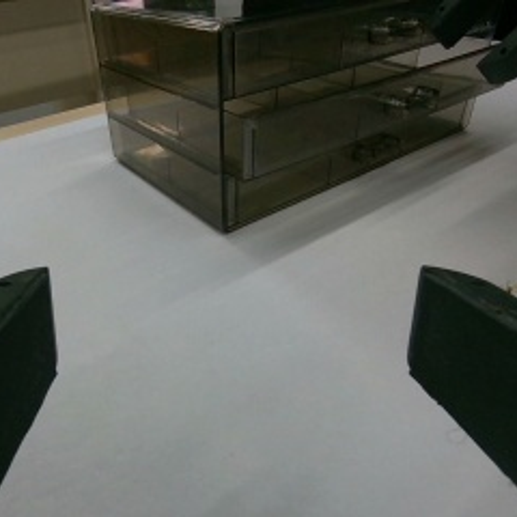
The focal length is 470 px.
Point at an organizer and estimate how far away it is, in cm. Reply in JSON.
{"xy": [272, 95], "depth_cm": 23.2}
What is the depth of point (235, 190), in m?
0.245
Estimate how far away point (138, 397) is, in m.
0.171
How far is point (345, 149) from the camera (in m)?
0.283
